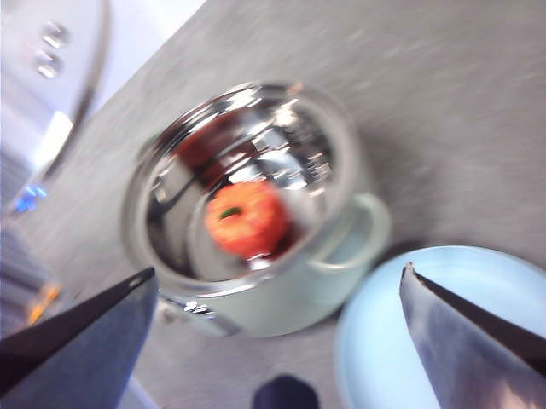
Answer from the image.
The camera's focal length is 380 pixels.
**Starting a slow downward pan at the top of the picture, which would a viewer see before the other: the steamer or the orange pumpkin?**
the orange pumpkin

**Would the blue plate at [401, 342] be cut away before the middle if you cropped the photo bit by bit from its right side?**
yes

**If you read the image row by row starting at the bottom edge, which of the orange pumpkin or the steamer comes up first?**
the steamer

